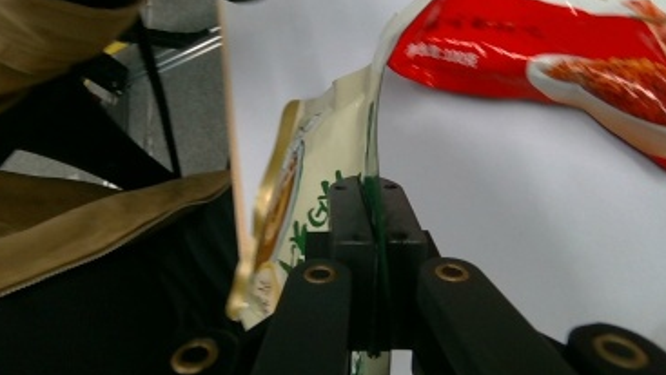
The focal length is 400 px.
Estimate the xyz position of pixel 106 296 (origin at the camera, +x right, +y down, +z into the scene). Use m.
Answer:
(-0.158, 0.076, 0.271)

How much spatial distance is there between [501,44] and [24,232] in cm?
32.3

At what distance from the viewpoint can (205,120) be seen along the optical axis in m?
1.17

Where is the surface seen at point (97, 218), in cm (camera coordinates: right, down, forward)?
(-18.7, 2.4, 30.8)

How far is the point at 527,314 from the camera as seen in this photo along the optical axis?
16.6cm

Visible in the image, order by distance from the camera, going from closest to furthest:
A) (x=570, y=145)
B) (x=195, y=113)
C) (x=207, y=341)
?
(x=207, y=341) < (x=570, y=145) < (x=195, y=113)

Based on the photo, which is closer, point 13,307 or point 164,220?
point 13,307

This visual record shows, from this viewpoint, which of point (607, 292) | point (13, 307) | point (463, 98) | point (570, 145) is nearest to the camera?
point (607, 292)

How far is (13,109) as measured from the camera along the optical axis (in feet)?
1.03

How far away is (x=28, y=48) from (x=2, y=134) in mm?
131

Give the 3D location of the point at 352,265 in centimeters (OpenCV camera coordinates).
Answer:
(0.4, 1.6, 8.0)

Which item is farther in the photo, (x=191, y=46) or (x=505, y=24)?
(x=191, y=46)

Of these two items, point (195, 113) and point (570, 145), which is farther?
point (195, 113)

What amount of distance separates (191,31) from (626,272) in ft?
4.60

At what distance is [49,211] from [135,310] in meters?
0.16

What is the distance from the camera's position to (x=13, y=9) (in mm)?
212

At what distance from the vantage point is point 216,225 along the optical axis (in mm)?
342

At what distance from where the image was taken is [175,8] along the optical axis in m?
1.37

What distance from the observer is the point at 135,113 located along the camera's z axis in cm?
127.1

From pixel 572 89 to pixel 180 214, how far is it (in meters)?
0.32

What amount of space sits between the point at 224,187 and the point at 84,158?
0.458 feet

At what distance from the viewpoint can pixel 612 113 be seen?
16.2 centimetres

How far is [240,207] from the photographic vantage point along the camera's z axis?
0.24 metres
